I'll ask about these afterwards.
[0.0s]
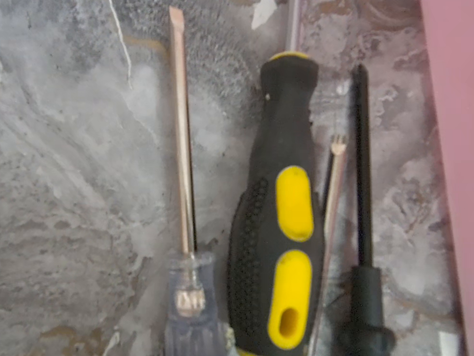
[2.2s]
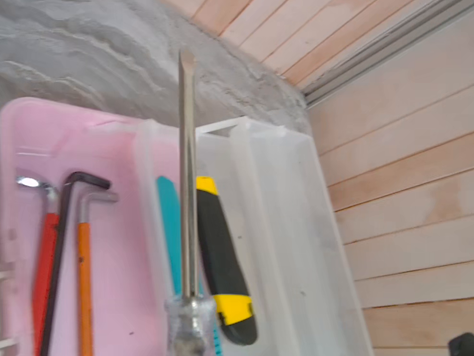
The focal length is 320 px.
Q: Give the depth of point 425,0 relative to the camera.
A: 65.6 cm
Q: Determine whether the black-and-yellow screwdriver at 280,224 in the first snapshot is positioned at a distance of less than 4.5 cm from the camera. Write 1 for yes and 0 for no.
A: 0
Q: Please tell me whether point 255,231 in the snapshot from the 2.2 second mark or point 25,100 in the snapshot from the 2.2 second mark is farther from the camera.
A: point 255,231 in the snapshot from the 2.2 second mark
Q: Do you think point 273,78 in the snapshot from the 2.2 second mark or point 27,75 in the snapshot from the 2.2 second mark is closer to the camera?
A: point 27,75 in the snapshot from the 2.2 second mark
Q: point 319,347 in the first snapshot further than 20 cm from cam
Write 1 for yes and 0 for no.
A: 0
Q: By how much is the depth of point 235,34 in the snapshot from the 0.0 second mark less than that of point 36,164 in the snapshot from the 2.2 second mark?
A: 15.3 cm
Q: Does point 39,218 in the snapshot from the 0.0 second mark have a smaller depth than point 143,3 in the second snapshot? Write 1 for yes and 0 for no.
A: 1
